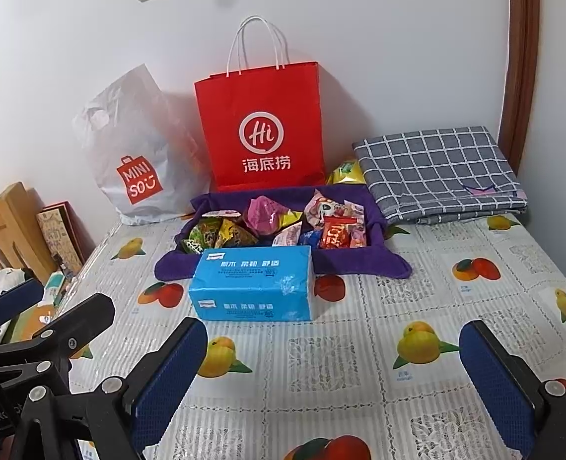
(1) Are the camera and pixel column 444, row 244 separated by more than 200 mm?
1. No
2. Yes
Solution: 2
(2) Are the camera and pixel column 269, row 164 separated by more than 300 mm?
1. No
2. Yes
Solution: 2
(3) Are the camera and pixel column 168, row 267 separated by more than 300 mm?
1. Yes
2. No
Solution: 1
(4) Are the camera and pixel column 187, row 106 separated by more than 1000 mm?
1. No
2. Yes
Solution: 1
